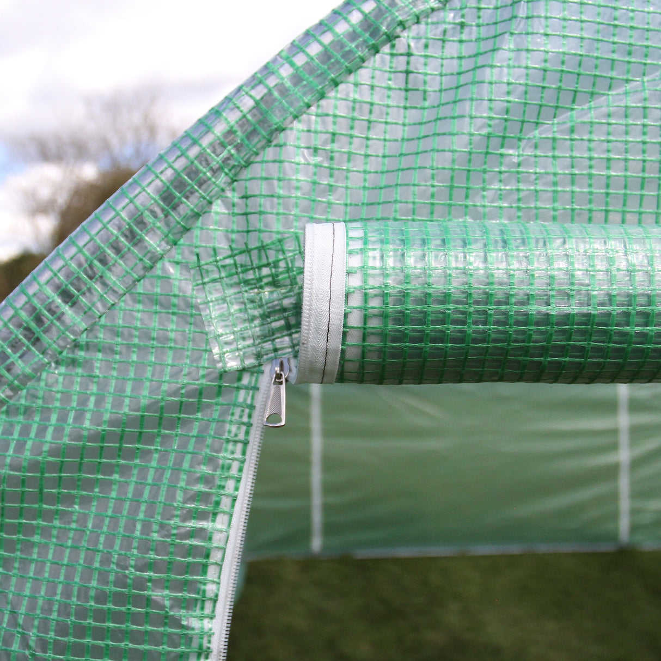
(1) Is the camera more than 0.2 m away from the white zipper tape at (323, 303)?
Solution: yes
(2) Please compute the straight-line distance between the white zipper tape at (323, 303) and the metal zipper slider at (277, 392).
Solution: 0.083 m
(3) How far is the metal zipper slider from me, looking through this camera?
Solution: 0.599 m
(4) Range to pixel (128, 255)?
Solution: 0.601 m
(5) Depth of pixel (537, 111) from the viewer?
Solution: 0.632 m
